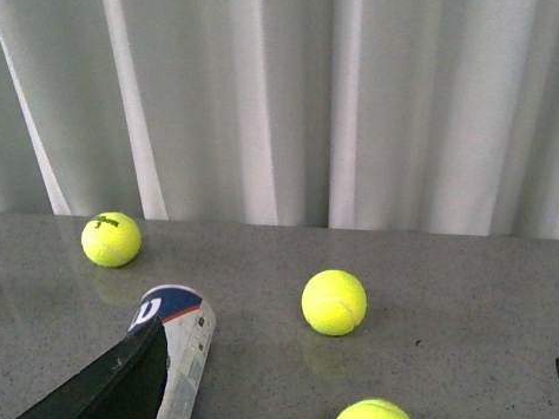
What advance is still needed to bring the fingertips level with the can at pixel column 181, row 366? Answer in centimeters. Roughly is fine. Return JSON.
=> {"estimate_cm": 20}
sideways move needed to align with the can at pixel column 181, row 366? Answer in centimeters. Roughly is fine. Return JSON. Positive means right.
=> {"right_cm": -12}
